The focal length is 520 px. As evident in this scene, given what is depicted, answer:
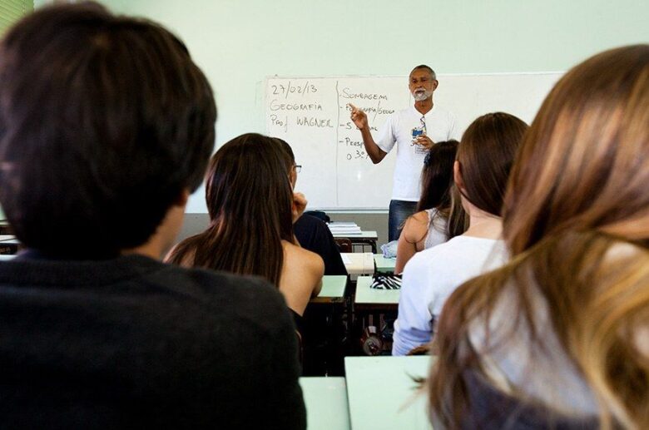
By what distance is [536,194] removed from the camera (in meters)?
0.62

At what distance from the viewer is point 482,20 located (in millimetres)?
4754

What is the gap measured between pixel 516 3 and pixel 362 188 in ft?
7.12

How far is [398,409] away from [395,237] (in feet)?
8.86

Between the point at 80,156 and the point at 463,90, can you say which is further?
the point at 463,90

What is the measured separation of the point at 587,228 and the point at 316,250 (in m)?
1.99

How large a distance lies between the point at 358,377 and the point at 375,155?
271 cm

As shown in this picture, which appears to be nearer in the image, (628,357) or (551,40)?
(628,357)

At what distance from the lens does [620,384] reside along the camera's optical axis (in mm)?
484

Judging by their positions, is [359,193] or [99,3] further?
[359,193]

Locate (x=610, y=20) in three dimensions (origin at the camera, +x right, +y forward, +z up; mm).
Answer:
(2585, 4715, 1761)

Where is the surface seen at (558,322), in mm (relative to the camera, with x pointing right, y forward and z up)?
(229, 510, -105)

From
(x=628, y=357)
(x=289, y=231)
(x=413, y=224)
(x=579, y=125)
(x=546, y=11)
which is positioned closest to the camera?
(x=628, y=357)

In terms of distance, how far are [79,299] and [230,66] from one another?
15.5 feet

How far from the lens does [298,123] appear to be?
4.88 meters

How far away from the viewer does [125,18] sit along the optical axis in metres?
0.60

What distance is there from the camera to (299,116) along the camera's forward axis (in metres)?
4.88

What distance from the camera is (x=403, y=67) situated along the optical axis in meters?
4.80

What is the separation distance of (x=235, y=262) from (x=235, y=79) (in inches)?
147

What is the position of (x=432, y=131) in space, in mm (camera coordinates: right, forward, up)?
(840, 4062, 649)

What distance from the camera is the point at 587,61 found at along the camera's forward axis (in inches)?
25.0

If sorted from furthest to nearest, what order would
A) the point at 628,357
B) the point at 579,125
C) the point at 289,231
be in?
the point at 289,231 > the point at 579,125 > the point at 628,357

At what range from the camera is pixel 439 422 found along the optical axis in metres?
0.65
